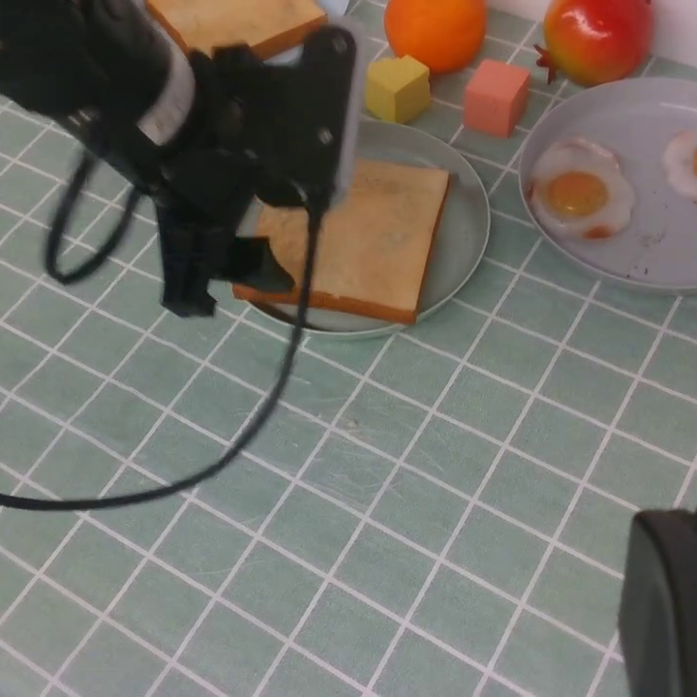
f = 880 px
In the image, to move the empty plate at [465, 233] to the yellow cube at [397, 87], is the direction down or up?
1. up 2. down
1
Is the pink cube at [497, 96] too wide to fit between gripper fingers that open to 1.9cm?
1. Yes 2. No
1
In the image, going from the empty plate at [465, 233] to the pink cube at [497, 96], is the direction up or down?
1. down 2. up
2
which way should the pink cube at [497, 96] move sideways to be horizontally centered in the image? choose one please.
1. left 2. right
1
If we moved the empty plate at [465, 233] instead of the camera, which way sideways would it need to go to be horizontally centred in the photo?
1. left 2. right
1
